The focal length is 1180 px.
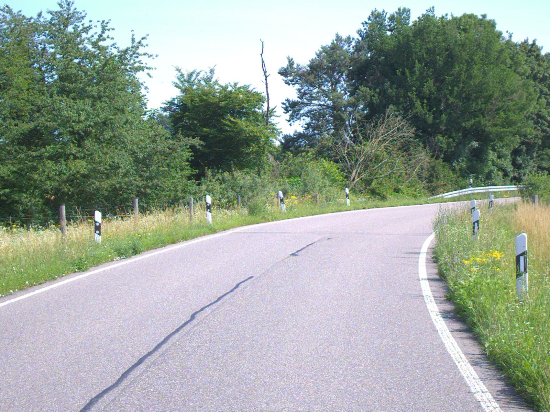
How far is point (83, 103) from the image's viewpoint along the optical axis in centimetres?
4869

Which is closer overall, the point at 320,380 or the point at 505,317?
the point at 320,380

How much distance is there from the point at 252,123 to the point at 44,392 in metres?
49.5

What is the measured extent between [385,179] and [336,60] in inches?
461

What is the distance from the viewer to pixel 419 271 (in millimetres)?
19968

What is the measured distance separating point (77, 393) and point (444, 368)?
315 centimetres

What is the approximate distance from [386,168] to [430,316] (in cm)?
5216

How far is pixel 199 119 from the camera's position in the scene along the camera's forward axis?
64.4m

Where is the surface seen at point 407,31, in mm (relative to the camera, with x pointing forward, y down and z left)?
(79029, -11684, -8900)

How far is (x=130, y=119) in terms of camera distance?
52.1 metres

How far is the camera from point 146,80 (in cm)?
5458

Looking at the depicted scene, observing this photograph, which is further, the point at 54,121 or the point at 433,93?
the point at 433,93

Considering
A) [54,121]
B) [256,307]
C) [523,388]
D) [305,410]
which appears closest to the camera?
[305,410]

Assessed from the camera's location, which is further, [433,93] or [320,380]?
[433,93]

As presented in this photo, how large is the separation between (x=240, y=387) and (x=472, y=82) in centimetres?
6898

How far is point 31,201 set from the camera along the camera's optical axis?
50516 mm

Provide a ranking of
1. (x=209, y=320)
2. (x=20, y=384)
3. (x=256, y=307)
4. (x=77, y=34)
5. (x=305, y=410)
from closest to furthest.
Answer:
1. (x=305, y=410)
2. (x=20, y=384)
3. (x=209, y=320)
4. (x=256, y=307)
5. (x=77, y=34)

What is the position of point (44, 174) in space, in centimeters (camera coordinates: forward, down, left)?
(4901, -129, 960)

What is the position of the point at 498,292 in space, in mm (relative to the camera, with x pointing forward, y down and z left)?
(12875, 936, -2447)

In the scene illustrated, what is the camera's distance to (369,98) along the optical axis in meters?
76.5

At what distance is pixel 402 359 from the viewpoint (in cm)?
1030

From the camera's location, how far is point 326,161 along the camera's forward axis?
67118 mm

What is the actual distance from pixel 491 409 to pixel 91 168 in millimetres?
42512
